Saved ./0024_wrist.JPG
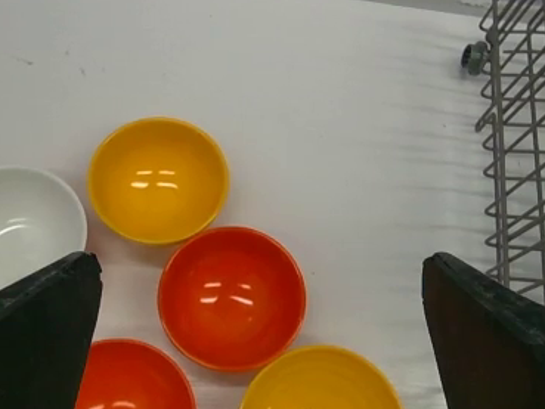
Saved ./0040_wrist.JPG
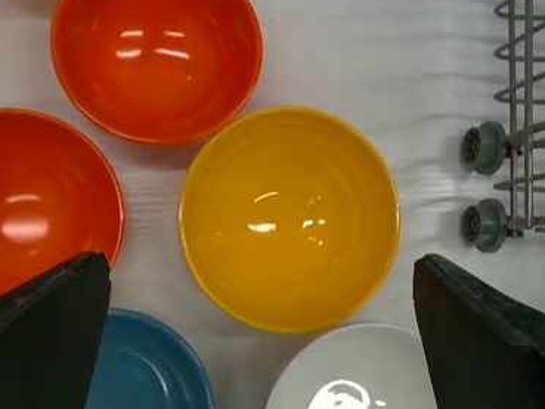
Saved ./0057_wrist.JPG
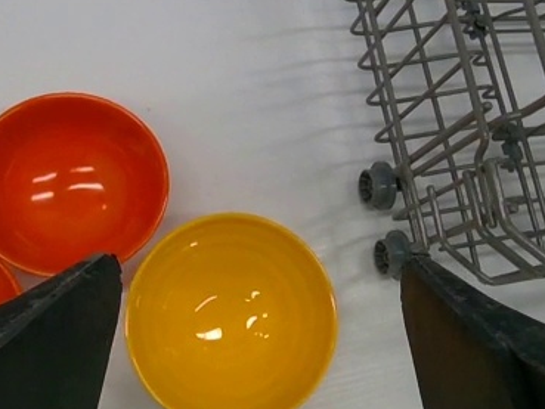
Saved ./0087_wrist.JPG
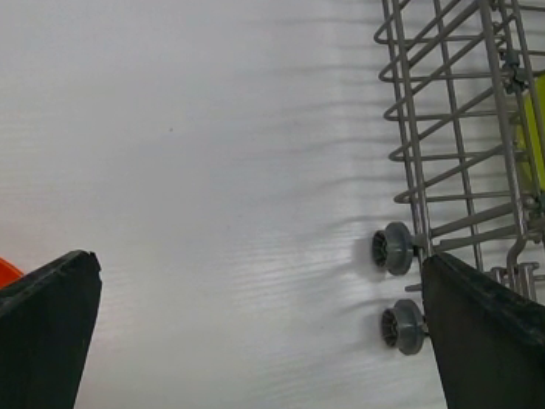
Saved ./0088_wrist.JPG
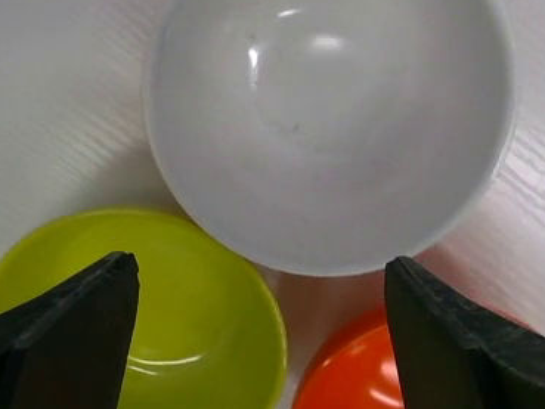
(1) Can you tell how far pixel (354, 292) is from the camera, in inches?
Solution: About 10 inches
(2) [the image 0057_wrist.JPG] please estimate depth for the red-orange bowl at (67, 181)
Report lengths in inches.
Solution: About 14 inches
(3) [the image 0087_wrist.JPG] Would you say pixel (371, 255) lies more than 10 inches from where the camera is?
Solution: Yes
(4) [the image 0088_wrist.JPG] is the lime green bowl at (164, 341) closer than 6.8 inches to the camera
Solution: No
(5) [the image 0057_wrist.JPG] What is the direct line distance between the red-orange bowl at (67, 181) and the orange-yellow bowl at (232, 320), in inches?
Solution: About 5 inches
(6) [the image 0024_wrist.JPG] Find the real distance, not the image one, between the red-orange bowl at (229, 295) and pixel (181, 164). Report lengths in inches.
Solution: About 5 inches
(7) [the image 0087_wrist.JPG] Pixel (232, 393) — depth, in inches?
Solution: About 14 inches
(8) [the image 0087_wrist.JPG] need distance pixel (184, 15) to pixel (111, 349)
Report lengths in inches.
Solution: About 9 inches
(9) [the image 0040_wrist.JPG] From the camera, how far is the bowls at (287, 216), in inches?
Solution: About 13 inches
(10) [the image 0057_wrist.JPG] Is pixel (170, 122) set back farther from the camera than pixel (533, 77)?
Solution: No
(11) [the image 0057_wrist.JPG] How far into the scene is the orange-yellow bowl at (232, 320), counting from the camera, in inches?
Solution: About 14 inches
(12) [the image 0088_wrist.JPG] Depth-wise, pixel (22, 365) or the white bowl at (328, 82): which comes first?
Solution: Pixel (22, 365)
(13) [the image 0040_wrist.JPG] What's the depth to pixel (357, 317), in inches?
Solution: About 14 inches
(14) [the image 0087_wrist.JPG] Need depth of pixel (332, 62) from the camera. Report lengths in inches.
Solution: About 17 inches
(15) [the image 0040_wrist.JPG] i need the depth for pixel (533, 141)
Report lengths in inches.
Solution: About 14 inches
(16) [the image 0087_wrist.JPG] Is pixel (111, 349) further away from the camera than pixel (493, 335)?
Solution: Yes
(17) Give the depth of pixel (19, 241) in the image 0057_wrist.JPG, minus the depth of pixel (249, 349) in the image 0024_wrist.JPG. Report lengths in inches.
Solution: -4 inches
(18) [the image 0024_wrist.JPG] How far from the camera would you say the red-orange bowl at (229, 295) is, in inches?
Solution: About 18 inches
